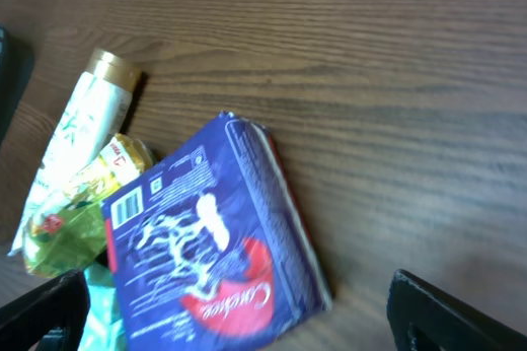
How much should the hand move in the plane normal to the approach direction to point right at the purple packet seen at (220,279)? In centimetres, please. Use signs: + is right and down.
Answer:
-0.8, 4.9
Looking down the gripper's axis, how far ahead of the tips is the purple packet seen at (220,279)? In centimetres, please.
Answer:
5.6
